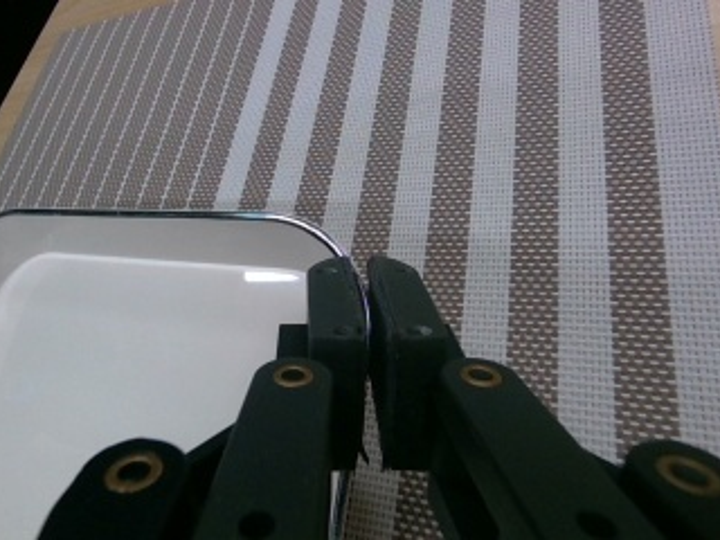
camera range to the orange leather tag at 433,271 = orange leather tag not found
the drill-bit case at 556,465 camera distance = not in the image
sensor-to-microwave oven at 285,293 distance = can't see any microwave oven
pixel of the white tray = 102,361
